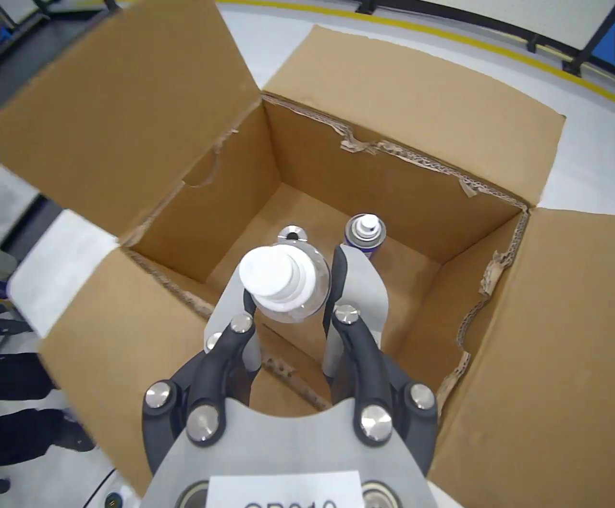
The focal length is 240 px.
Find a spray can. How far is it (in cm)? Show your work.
Position in the image: (367, 232)
Opposite edges: (347, 222), (383, 241)
Size in pixels = sqrt((383 - 347)**2 + (241 - 222)**2) = 41 px
True size ~ 4.5 cm
Distance = focal length * true size / size in pixels = 240 * 4.5 / 41 = 26.3 cm
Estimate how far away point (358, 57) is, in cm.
26.6
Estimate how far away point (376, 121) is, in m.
0.237
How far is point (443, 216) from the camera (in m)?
0.256
